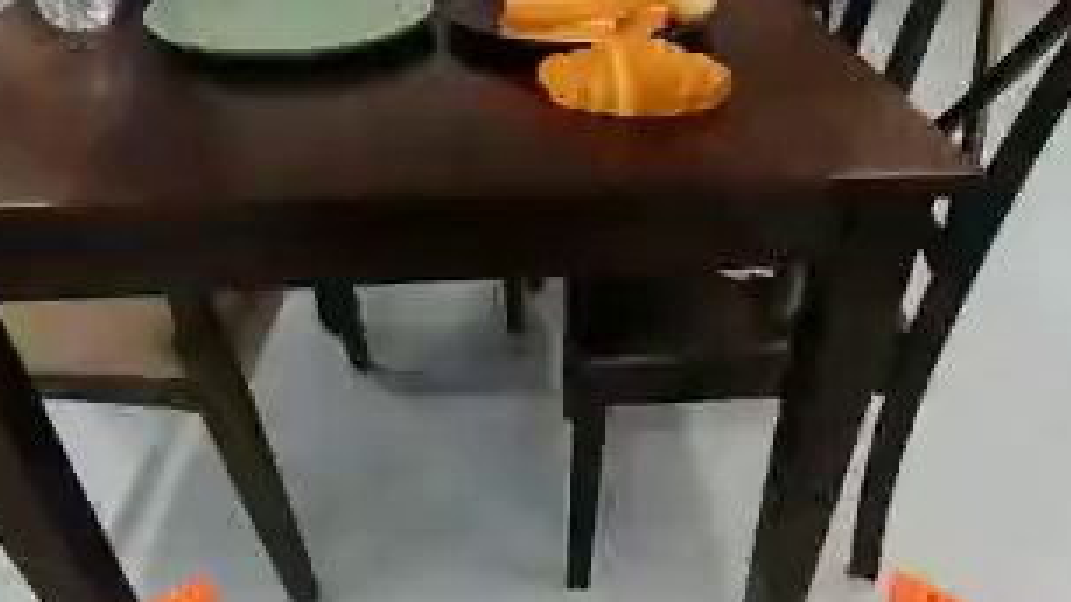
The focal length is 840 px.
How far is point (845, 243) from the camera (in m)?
0.60
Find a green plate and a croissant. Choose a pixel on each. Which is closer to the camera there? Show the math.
Green plate: at (267, 12), depth ≈ 76.7 cm
Croissant: at (631, 75), depth ≈ 59.6 cm
Comparison: 59.6 < 76.7
Closer to the camera: croissant
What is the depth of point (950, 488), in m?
1.34
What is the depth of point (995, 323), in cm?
170.0
